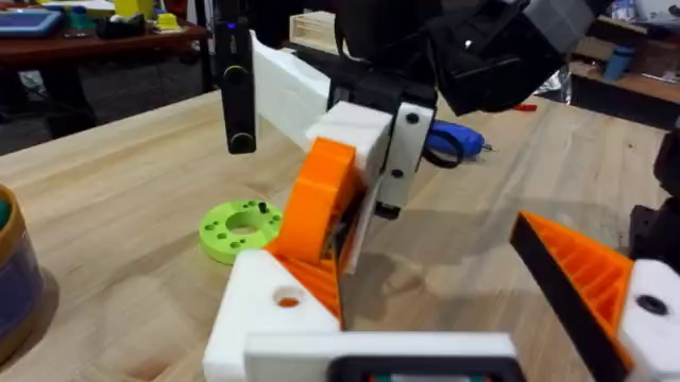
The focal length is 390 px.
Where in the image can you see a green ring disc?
(239,229)

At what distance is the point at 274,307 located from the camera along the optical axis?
0.112m

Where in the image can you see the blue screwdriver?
[457,138]

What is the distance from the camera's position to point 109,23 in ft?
4.185

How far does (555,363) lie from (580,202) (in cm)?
29.2

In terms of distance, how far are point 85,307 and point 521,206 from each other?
494mm

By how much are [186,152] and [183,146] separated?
1.9 cm

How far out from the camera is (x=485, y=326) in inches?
13.55

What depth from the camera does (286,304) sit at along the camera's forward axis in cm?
11.8

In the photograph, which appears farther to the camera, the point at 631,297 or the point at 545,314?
the point at 545,314

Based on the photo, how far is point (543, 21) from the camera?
0.255 meters

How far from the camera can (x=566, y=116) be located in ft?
2.629

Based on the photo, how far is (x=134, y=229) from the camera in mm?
405

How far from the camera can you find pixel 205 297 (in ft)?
1.124

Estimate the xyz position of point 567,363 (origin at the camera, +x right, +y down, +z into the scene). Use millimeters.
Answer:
(192, 140, 321)

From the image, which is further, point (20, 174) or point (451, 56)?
point (20, 174)

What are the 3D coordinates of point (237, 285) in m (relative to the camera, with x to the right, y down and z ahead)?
(-0.031, 0.028, 0.120)

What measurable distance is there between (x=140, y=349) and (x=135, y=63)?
355.6 cm

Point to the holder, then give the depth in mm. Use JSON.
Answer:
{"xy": [220, 242], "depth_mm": 373}

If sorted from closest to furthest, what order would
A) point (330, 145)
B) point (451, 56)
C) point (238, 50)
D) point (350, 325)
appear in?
1. point (330, 145)
2. point (451, 56)
3. point (238, 50)
4. point (350, 325)
